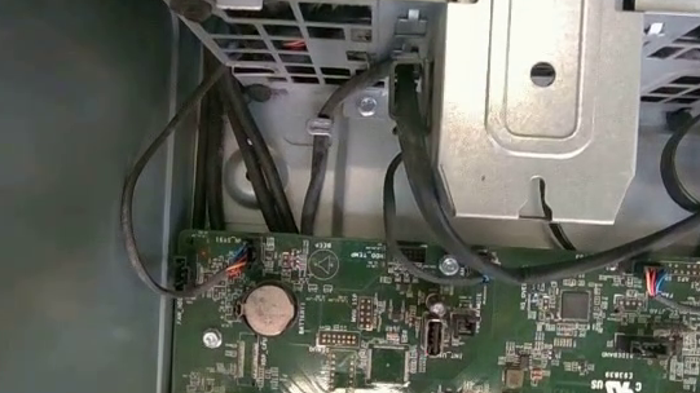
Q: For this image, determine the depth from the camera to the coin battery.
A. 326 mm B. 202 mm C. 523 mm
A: B
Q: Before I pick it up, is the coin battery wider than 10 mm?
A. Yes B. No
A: A
